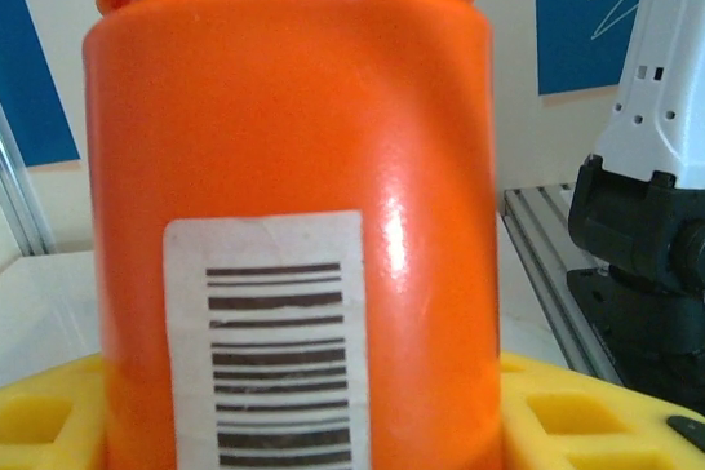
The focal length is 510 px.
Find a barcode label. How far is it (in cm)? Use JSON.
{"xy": [267, 331], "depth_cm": 5.2}
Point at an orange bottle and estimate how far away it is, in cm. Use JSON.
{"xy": [288, 49], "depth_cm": 5.2}
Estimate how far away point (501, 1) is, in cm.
59.7
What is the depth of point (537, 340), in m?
0.418
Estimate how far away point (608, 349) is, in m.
0.385
